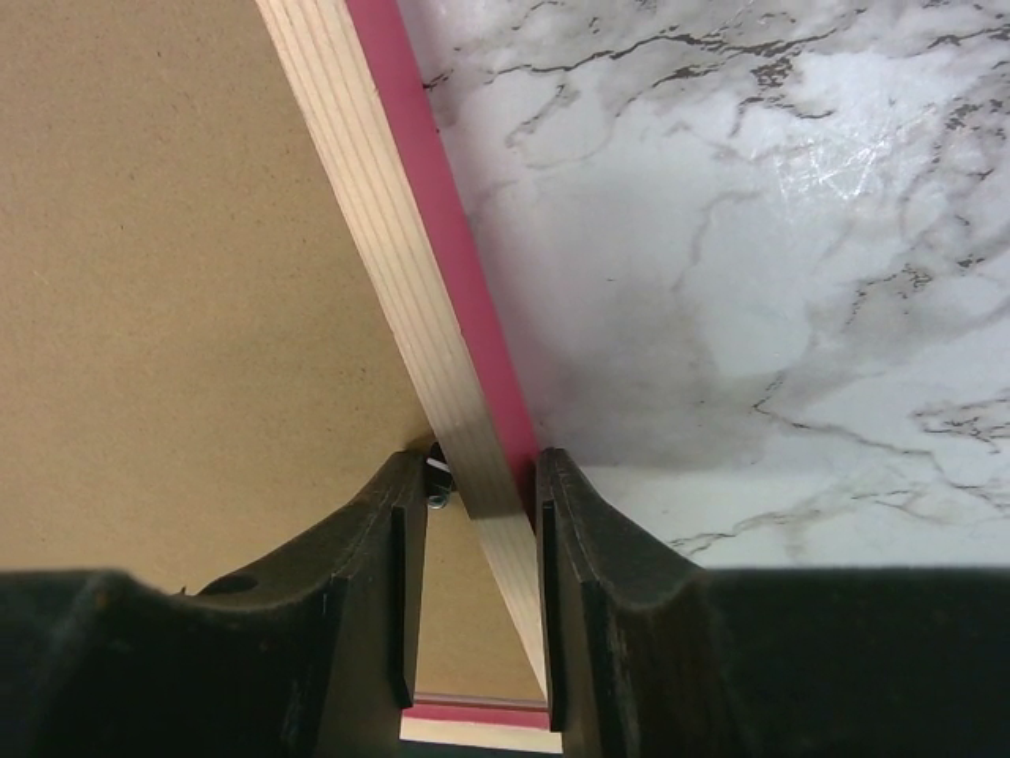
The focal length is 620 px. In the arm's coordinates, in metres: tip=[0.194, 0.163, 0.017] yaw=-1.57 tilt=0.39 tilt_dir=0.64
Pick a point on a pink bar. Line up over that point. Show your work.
Pink bar: at (381, 27)
Spot straight below the gripper: (483, 464)
Gap right in the picture ~ -0.015 m
Gap up in the picture ~ 0.091 m
Picture right, in the arm's axes = (cos(yaw), sin(yaw)) = (cos(-1.57), sin(-1.57)) = (0.001, -1.000)
Picture up, in the arm's axes = (-sin(yaw), cos(yaw)) = (1.000, 0.001)
Move = gap right * picture right + gap up * picture up = -0.015 * (0.001, -1.000) + 0.091 * (1.000, 0.001) = (0.091, 0.015) m
New position = tip + move = (0.194, 0.163) + (0.091, 0.015) = (0.285, 0.178) m
Length of the move = sqrt(0.091**2 + 0.015**2) = 0.092 m
Lined up before moving (within 0.02 m)? 0.092 >= 0.02, so no
